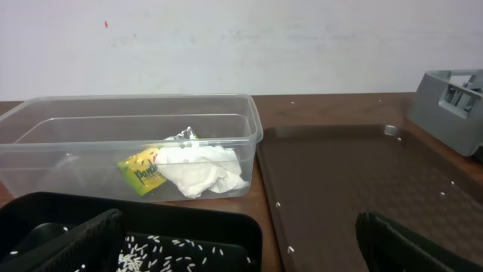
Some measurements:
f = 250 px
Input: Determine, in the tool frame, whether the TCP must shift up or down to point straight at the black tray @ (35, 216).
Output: down
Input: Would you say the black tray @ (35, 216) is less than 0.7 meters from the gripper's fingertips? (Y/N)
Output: Y
